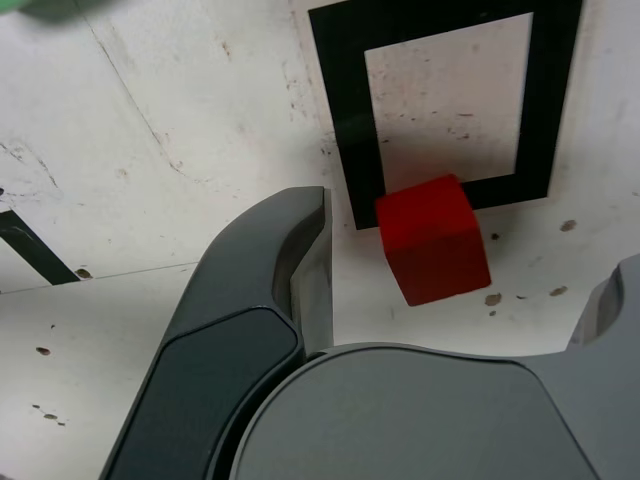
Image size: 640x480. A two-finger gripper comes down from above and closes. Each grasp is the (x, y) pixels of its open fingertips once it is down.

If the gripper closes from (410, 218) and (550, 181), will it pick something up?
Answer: No

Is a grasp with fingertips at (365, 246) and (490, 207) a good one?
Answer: Yes

